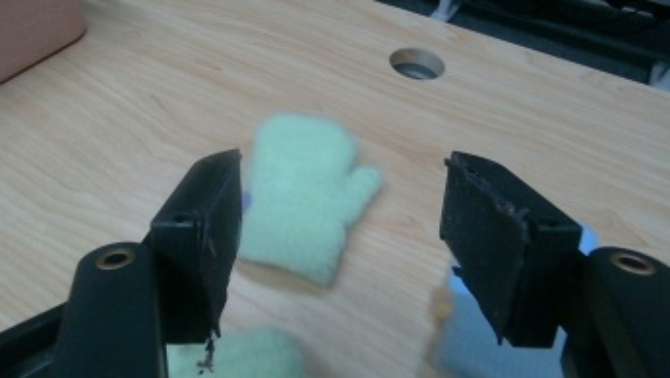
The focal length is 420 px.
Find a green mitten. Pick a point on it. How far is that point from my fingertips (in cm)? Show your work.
Where the fingertips would meet: at (334, 189), depth ≈ 11.2 cm
Green mitten: at (312, 192), depth ≈ 25.0 cm
Ahead = object depth - fingertip depth = 25.0 - 11.2 = 13.8 cm
Right of the fingertips ≈ -0.2 cm
Down from the fingertips ≈ 1.0 cm
Straight-line distance = sqrt(ahead^2 + right^2 + down^2) = sqrt(13.8^2 + (-0.2)^2 + 1.0^2) = 13.8 cm
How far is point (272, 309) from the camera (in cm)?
22.4
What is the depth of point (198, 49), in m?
0.381
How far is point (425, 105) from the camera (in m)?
0.340
